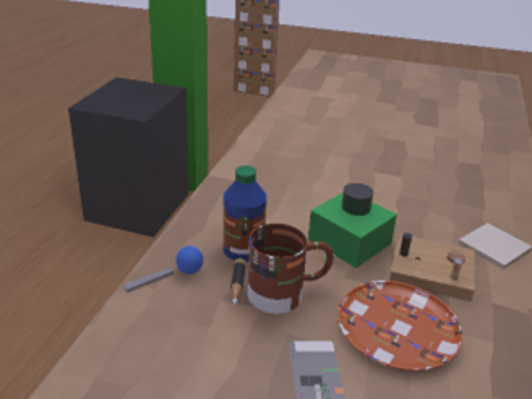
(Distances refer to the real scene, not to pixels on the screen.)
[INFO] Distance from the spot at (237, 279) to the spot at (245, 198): 11 cm
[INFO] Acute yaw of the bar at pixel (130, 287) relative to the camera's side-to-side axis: 37 degrees
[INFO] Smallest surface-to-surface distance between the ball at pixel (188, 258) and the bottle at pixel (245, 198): 4 cm
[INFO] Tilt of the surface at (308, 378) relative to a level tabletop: 0 degrees
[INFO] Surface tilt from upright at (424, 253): 89 degrees
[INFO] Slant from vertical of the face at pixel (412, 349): 90 degrees
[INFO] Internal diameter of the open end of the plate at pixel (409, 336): 15 cm
